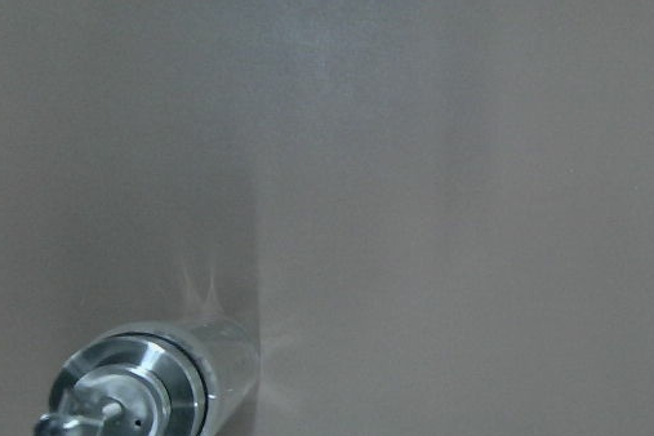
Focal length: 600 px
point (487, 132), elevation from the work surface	0.0 inches
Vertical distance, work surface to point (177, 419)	6.4 inches
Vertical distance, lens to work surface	15.0 inches
